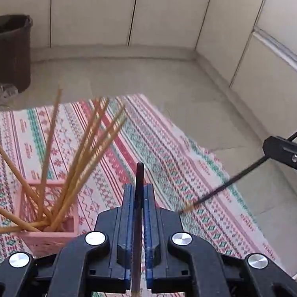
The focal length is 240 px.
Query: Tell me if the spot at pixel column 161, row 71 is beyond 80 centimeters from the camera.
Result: Yes.
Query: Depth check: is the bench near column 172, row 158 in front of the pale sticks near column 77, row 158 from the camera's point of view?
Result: No.
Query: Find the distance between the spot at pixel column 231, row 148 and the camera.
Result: 93.9 centimeters.
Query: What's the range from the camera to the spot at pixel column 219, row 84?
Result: 120.0 centimeters.
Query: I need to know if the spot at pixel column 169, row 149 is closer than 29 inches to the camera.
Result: Yes.
